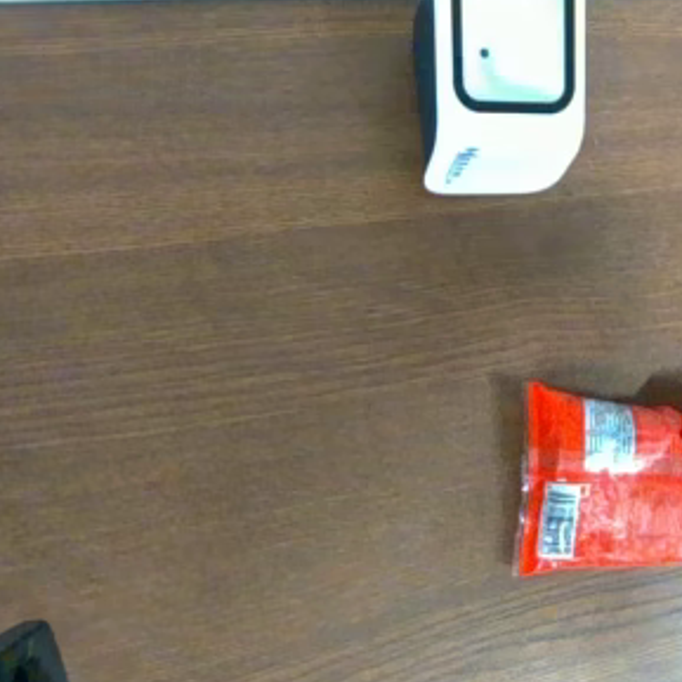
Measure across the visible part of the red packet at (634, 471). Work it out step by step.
Actual span ≈ 9.4 cm
Opposite edges: (634, 407), (634, 565)
Span in the image = 565 - 407 = 158 px
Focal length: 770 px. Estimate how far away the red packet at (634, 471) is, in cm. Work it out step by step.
Distance = focal length * actual span / span in the image = 770 * 9.4 / 158 = 45.8 cm
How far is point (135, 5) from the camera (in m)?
0.451
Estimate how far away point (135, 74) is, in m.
0.445
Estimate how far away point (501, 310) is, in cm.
48.4
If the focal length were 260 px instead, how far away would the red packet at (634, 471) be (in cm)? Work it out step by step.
Distance = focal length * actual span / span in the image = 260 * 9.4 / 158 = 15.5 cm
